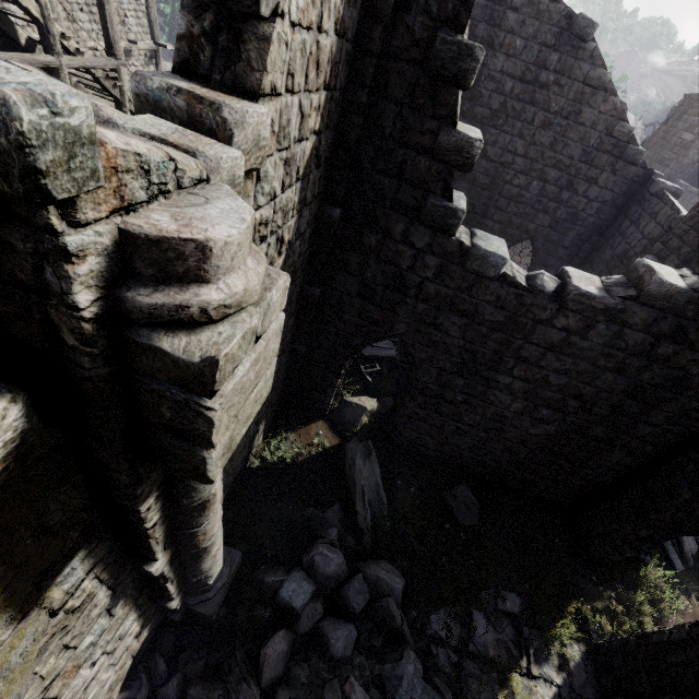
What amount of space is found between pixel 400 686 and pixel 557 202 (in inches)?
601

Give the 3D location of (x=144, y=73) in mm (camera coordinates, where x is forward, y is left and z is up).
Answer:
(2326, 1363, 1835)

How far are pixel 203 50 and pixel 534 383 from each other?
7612 mm

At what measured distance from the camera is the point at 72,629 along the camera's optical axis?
3.02 meters

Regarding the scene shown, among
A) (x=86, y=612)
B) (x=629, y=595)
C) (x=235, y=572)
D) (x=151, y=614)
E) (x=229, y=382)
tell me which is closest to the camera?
(x=229, y=382)

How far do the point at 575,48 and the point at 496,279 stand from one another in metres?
10.1

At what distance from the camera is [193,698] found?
532 centimetres

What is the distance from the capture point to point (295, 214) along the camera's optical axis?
471 cm

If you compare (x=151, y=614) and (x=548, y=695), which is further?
(x=548, y=695)

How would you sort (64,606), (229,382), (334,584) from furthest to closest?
(334,584)
(64,606)
(229,382)

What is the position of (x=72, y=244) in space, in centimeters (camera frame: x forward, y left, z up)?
(127, 100, 38)

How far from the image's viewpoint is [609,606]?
8.41 metres

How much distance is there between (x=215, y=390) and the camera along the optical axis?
1780mm

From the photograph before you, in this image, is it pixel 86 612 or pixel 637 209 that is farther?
pixel 637 209

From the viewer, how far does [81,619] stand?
311 centimetres

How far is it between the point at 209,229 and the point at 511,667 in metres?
9.97

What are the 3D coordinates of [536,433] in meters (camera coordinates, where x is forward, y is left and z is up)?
(8.36, -4.48, -2.00)

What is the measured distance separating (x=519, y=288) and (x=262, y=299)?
554cm

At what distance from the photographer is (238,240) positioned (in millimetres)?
1732

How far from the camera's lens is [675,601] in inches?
329

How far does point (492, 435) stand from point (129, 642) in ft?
25.9

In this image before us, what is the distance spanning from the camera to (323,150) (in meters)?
4.89

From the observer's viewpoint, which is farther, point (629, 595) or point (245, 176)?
point (629, 595)
